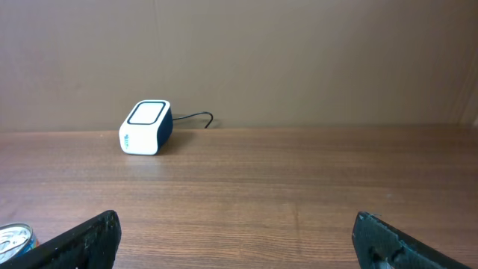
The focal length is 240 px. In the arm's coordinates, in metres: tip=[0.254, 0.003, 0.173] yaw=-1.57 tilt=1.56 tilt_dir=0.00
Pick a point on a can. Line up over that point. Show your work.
Can: at (19, 241)
Going straight down, the gripper lands: below the picture
Offset right in the picture: about -0.270 m
Offset up in the picture: about 0.133 m
Picture right, in the arm's axes = (cos(yaw), sin(yaw)) = (cos(-1.57), sin(-1.57)) = (0.001, -1.000)
Picture up, in the arm's axes = (-sin(yaw), cos(yaw)) = (1.000, 0.001)
Move = offset right * picture right + offset up * picture up = -0.270 * (0.001, -1.000) + 0.133 * (1.000, 0.001) = (0.133, 0.270) m
Goal = tip + move = (0.254, 0.003) + (0.133, 0.270) = (0.387, 0.273) m
Length of the move = sqrt(0.133^2 + 0.270^2) = 0.301 m
Lined up to begin with (within 0.02 m)? 0.301 >= 0.02, so no
